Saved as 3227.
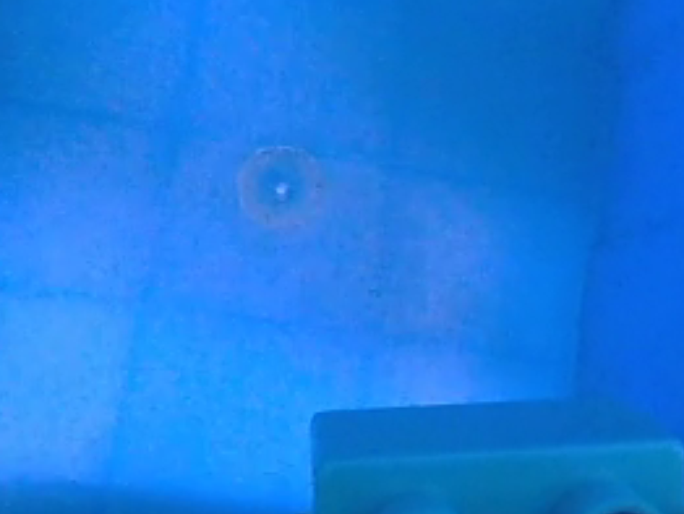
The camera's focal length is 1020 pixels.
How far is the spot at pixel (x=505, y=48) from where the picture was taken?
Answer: 20.6cm
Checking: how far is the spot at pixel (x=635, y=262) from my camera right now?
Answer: 18.0cm
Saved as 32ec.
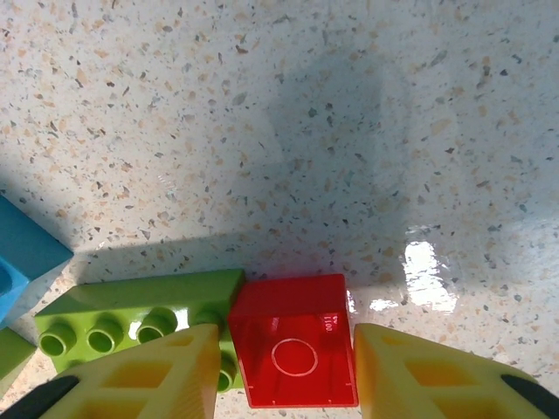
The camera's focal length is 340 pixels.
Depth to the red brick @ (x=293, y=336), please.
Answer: 9.2cm
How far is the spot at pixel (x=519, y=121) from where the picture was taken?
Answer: 8.9cm
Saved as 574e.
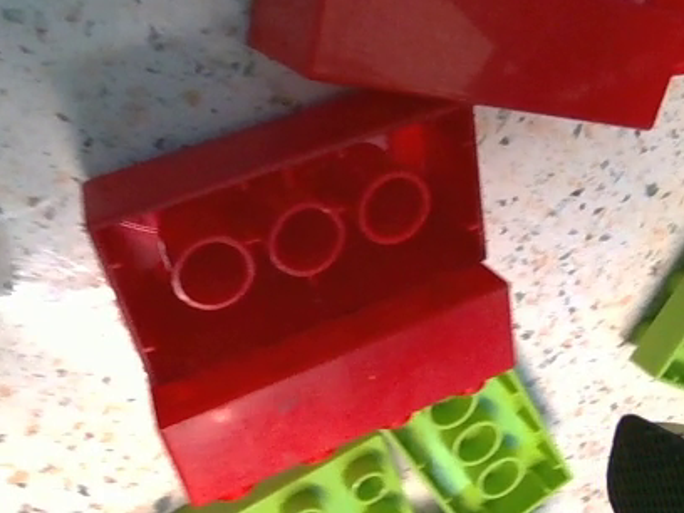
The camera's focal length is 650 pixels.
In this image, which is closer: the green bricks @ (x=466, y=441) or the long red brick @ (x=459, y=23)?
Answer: The long red brick
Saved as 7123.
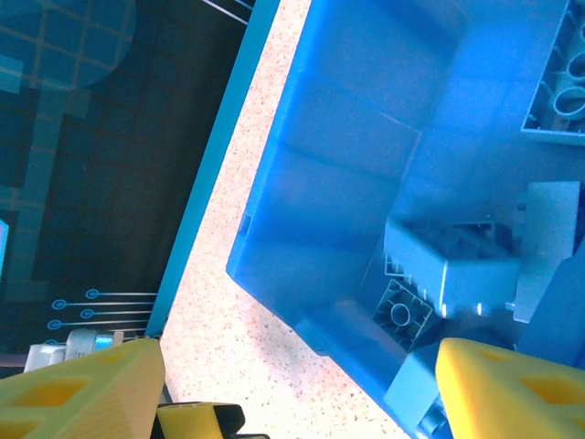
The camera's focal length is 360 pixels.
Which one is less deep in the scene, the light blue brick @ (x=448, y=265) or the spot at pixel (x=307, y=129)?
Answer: The light blue brick @ (x=448, y=265)
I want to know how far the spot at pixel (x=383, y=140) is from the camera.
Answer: 22.0cm
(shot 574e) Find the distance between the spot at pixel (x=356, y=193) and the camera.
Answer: 10.7cm
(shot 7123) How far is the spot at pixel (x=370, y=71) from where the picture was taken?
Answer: 19.5cm
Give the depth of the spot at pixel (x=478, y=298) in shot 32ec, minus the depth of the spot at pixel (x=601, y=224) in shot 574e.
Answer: -5.7cm
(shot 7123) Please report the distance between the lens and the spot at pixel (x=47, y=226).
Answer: 45.2cm
